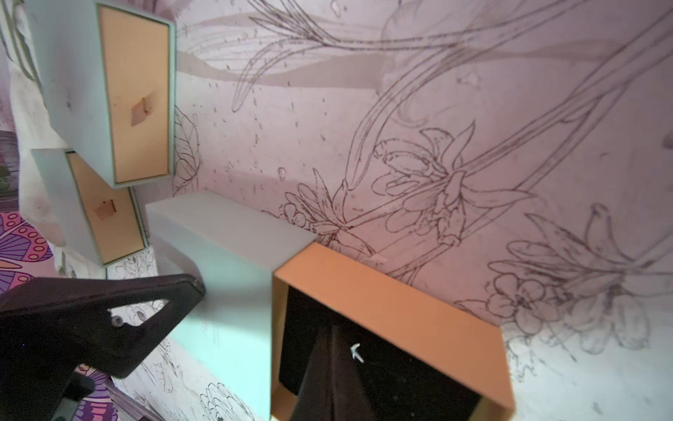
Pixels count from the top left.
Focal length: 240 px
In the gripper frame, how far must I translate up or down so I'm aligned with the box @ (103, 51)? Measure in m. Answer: up by 0.099
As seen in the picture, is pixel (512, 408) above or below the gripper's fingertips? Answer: Below.
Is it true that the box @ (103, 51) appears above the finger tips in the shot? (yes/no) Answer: Yes.
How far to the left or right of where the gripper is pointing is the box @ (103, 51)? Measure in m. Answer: left by 0.110
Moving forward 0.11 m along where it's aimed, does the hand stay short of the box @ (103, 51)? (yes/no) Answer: No.
